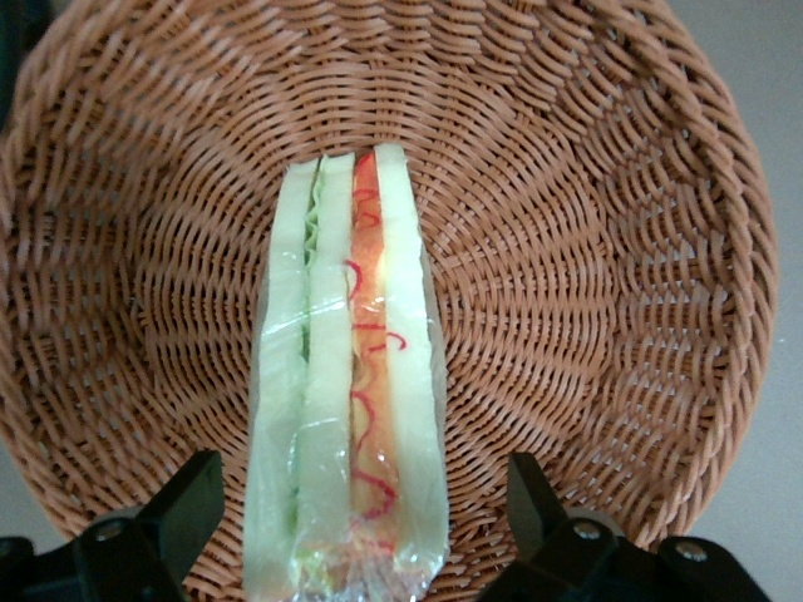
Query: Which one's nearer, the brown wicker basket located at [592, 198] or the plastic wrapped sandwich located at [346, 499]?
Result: plastic wrapped sandwich
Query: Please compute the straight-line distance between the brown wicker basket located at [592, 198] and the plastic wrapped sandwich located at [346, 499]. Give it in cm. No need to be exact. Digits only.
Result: 16
